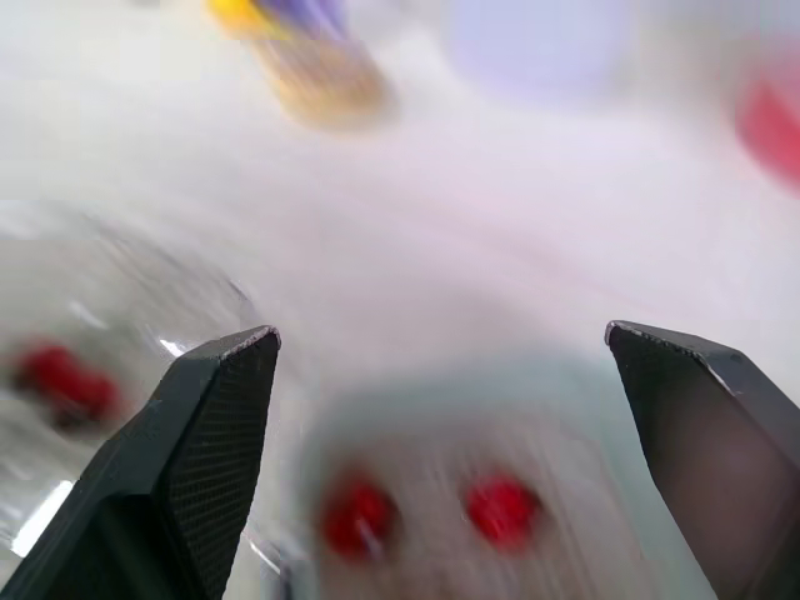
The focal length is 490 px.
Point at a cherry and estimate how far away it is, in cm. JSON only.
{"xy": [504, 509], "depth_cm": 23.8}
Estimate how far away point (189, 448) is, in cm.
6.1
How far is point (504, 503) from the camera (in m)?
0.239
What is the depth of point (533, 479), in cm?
24.6
